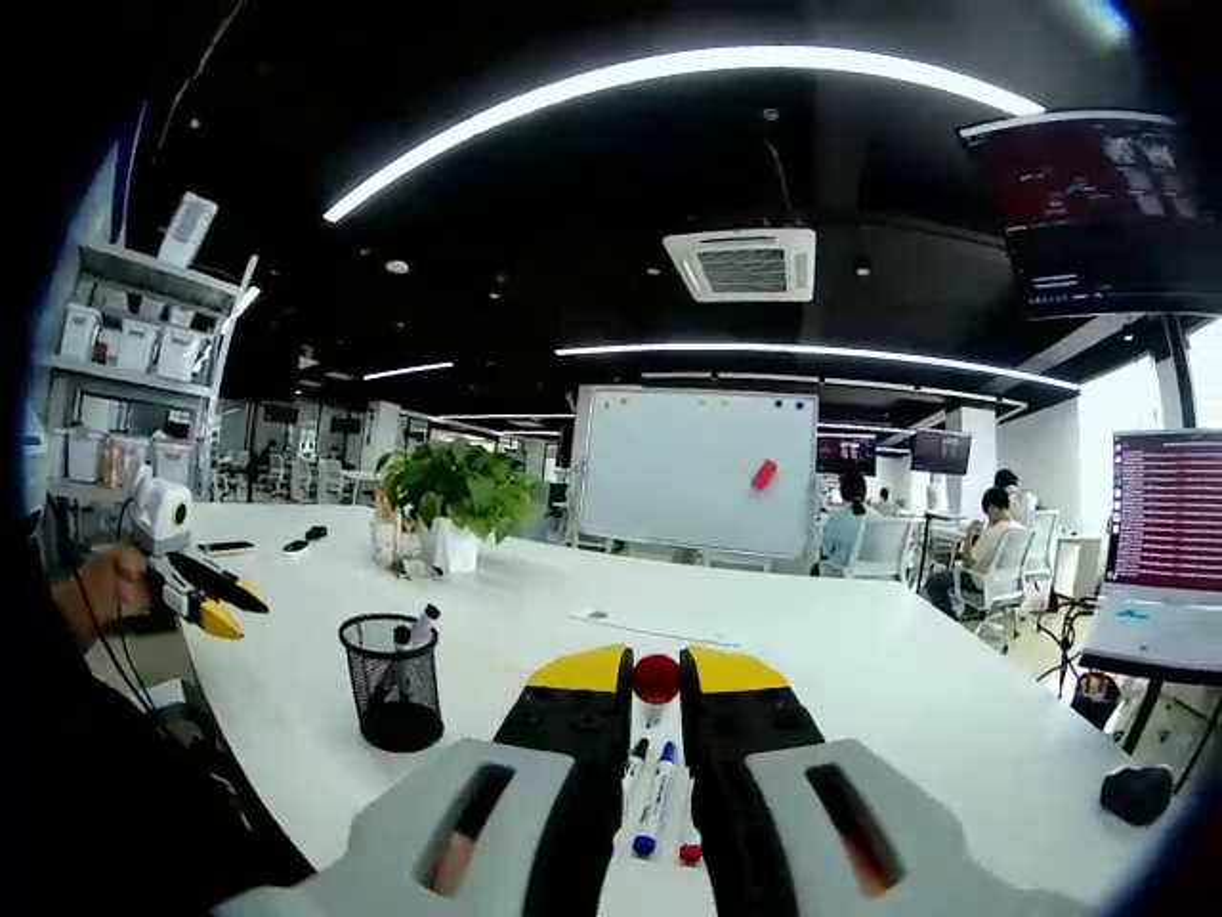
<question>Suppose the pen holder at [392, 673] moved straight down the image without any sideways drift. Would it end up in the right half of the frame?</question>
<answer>no</answer>
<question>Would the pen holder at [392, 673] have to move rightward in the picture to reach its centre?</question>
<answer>yes</answer>
